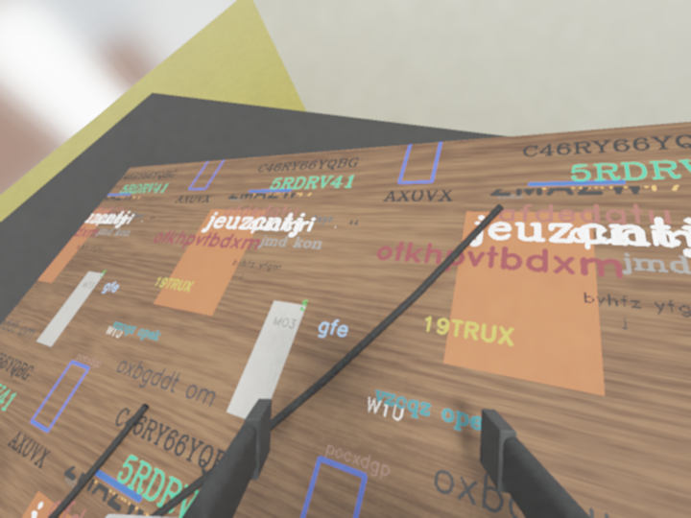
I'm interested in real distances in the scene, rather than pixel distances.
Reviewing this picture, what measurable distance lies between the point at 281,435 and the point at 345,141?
219 mm

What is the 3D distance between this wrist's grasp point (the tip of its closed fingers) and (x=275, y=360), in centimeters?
8.4

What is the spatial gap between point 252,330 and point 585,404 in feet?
0.541

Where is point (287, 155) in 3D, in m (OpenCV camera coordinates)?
(-0.051, -0.091, 0.287)

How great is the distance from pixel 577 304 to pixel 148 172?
1.334 feet

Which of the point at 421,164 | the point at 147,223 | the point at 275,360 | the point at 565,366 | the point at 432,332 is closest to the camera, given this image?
the point at 565,366

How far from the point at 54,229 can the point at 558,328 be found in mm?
485

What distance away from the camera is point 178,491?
15.9 centimetres

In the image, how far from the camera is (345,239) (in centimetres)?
21.1

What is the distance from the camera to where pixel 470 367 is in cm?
14.5

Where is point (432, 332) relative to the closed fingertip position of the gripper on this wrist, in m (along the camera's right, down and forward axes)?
(0.032, -0.023, 0.048)

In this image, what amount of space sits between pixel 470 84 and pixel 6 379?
620 mm

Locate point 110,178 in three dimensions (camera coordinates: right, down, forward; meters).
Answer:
(-0.283, -0.097, 0.393)

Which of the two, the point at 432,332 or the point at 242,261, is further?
the point at 242,261

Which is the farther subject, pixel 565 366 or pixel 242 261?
pixel 242 261

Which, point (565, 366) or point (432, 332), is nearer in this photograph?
point (565, 366)

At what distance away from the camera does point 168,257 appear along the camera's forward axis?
265 millimetres

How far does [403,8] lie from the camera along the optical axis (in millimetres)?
457

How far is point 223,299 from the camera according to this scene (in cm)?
21.9

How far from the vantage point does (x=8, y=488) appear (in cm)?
19.4

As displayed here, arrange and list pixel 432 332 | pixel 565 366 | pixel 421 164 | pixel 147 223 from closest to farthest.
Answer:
pixel 565 366 < pixel 432 332 < pixel 421 164 < pixel 147 223

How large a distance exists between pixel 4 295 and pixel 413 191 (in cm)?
41.1

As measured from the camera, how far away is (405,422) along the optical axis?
0.466 ft

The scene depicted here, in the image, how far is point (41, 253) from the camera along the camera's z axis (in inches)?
13.73

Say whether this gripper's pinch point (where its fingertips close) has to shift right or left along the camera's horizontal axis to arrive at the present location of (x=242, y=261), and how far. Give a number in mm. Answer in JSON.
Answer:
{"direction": "left", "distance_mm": 84}

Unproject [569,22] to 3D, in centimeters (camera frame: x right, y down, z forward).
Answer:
(25.1, -26.4, 36.4)
